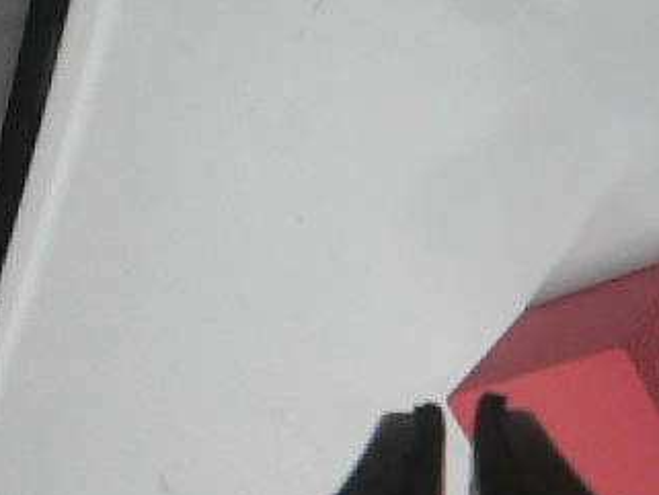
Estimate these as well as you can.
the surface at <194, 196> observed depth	392 mm.
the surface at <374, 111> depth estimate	325 mm.
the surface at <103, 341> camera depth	466 mm.
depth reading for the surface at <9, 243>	455 mm.
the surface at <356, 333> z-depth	372 mm.
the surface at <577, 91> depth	279 mm.
